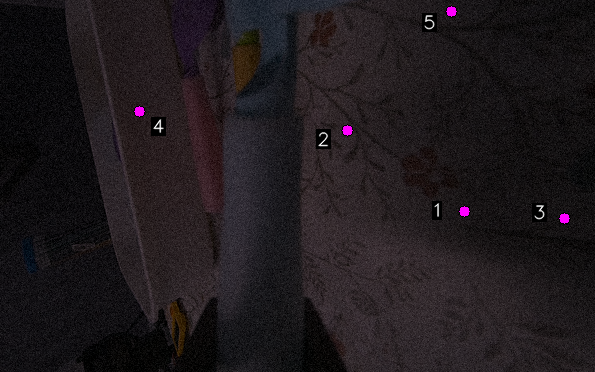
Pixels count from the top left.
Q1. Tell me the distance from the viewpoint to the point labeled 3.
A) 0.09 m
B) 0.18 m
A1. A

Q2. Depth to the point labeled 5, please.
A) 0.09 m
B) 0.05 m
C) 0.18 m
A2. A

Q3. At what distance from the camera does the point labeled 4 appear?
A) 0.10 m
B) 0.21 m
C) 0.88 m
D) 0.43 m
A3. B

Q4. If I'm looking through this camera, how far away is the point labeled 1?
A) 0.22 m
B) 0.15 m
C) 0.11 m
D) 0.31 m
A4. C

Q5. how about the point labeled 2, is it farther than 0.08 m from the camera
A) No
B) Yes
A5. B

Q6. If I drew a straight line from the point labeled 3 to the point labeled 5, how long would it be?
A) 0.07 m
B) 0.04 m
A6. A

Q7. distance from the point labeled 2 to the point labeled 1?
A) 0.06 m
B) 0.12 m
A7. A

